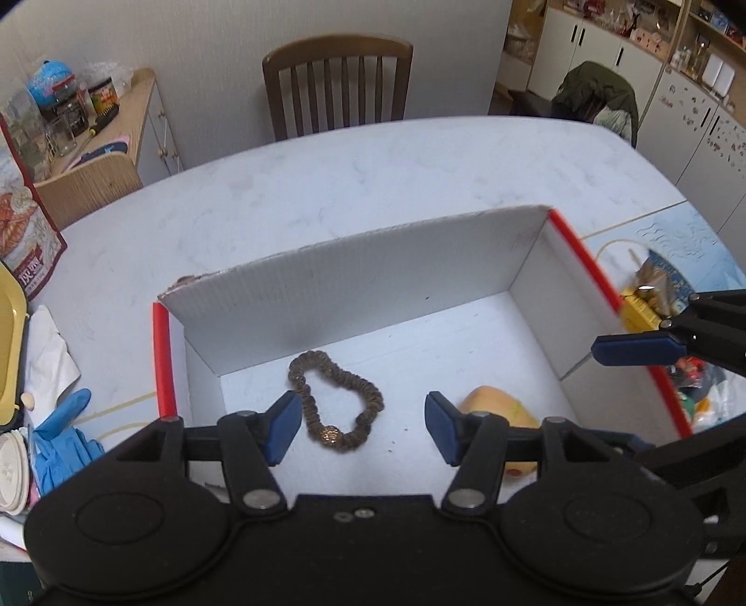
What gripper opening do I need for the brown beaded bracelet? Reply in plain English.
The span of the brown beaded bracelet from edge to edge is 2.7 inches.

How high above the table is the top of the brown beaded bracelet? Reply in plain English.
Measured up from the table, the highest point of the brown beaded bracelet is at 0.6 inches.

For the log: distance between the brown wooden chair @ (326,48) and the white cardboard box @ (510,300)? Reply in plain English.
As the crow flies, the brown wooden chair @ (326,48) to the white cardboard box @ (510,300) is 34.4 inches.

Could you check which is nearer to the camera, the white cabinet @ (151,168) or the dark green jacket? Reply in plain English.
Of the white cabinet @ (151,168) and the dark green jacket, nearest the camera position is the white cabinet.

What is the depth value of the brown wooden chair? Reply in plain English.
The z-distance from the camera to the brown wooden chair is 29.0 inches.

